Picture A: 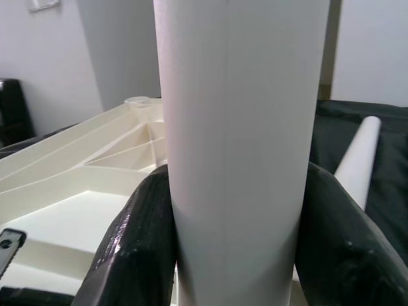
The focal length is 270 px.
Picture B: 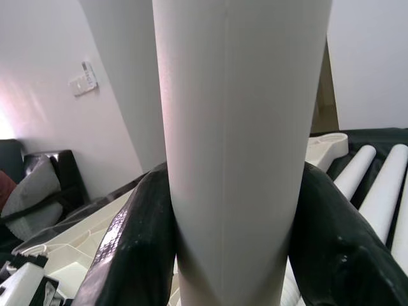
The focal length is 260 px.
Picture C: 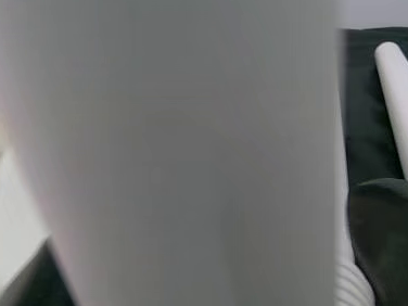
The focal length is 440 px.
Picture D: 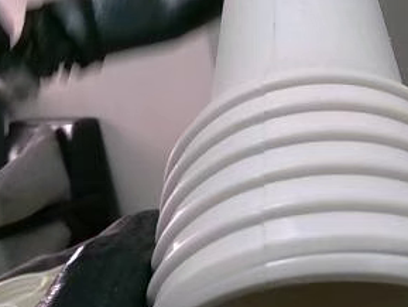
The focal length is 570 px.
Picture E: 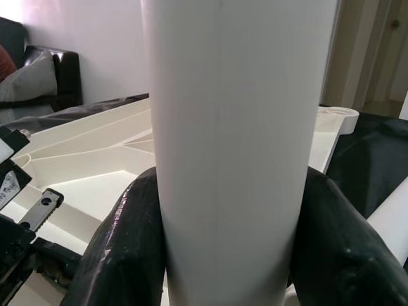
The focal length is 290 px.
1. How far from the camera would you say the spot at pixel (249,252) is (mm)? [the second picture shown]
Depth: 62 mm.
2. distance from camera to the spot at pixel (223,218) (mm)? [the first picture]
61 mm.
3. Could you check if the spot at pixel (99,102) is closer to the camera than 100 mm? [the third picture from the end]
yes
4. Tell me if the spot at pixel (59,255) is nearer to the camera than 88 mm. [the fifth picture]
no
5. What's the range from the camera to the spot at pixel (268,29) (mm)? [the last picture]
Depth: 51 mm.
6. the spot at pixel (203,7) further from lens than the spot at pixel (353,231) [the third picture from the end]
no
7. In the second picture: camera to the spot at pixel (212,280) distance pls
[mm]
The depth is 66 mm.
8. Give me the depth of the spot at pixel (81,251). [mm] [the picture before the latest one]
Depth: 76 mm.
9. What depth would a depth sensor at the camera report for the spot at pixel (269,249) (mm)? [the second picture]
Estimated at 64 mm.
